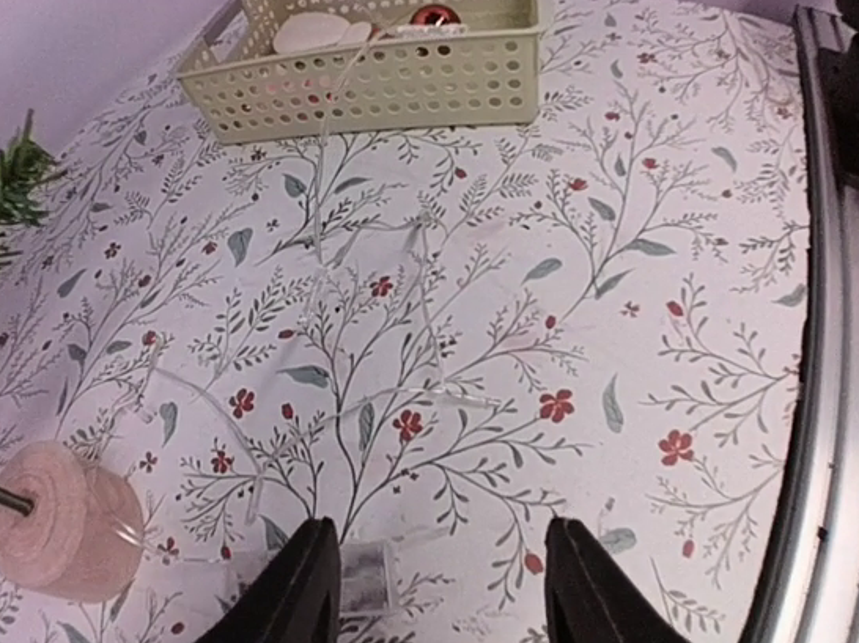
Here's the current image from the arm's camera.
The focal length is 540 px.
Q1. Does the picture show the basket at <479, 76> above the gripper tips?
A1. Yes

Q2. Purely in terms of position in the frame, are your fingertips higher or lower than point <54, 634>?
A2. Higher

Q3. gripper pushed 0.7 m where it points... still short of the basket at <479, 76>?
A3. No

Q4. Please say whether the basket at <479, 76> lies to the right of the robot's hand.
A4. Yes

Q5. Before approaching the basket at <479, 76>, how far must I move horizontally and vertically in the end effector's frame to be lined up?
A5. Right: 0.025 m; up: 0.058 m

